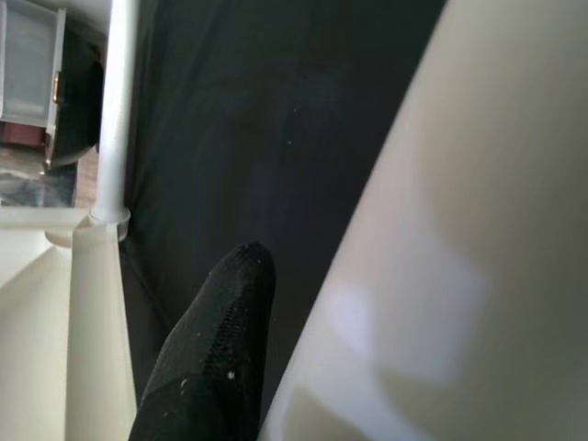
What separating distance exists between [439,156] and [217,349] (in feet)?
0.164

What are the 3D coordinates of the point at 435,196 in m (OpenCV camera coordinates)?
(0.024, -0.003, 0.063)

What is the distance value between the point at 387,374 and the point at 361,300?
0.043 feet

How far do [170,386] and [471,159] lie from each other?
0.203 feet

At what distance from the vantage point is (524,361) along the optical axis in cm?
6.3

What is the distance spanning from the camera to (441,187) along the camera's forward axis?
0.206ft

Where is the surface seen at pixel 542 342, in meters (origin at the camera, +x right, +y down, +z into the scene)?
(0.041, 0.021, 0.061)

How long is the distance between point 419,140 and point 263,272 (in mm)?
42

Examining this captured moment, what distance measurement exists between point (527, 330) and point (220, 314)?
0.171ft

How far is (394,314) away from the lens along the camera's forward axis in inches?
2.57

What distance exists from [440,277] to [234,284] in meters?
0.039

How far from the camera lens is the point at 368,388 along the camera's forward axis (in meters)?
0.066

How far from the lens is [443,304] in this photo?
0.063 m

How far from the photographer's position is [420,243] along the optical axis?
0.064 metres

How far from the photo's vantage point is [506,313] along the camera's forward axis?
2.39 inches

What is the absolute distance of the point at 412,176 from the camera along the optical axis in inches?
2.55

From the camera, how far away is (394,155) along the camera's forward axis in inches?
2.74

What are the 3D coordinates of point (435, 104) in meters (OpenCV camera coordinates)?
(0.025, -0.019, 0.065)
